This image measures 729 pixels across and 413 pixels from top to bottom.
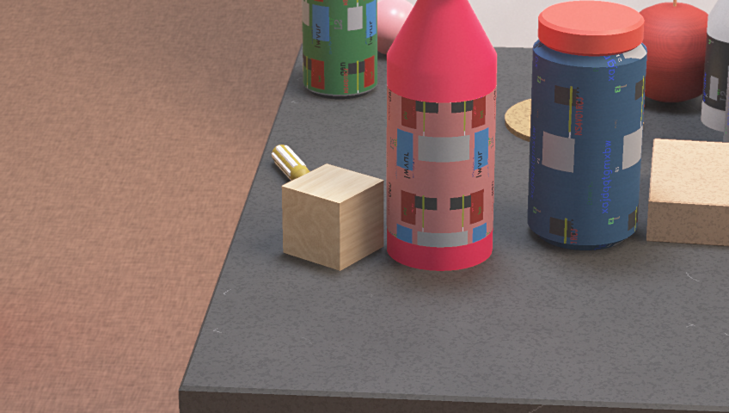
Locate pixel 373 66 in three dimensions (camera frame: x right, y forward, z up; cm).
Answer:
(0.6, 140.7, 9.9)

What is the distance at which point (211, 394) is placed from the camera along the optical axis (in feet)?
3.34

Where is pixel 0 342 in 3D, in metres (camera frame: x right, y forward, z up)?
(-0.511, 2.795, -0.191)

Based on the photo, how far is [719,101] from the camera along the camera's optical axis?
1.34m

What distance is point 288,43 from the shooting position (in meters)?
3.99

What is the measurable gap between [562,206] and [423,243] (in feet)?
0.28

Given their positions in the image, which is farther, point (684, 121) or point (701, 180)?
point (684, 121)

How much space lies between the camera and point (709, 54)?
133.7 centimetres

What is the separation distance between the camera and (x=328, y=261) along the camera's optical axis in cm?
114.9

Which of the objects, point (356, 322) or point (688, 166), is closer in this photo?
point (356, 322)

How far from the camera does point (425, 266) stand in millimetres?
1145

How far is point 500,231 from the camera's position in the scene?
47.04 inches

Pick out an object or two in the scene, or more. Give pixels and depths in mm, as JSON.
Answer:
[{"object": "jar", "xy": [586, 124], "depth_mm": 1132}]

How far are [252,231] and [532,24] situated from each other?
0.69m

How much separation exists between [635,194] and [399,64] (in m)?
0.17

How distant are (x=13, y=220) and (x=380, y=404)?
2.25m

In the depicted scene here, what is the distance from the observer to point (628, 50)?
1.13 metres
